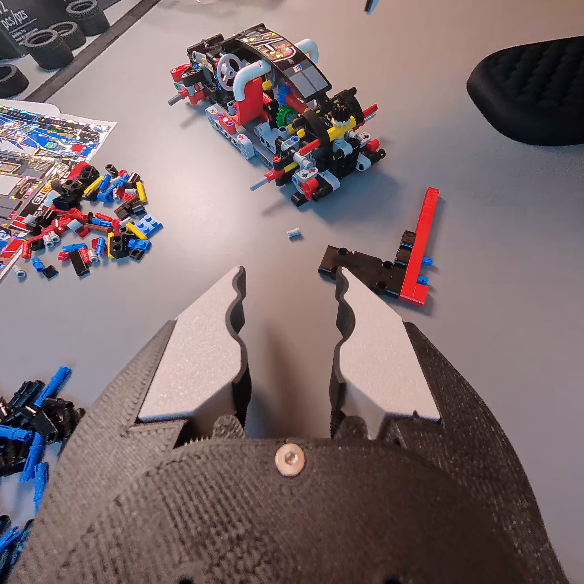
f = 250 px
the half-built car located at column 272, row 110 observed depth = 20.1 cm
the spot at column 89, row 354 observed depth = 16.3 cm
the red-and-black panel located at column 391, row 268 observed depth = 16.9 cm
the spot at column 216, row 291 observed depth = 10.9 cm
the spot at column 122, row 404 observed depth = 6.4 cm
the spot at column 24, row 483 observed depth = 13.5 cm
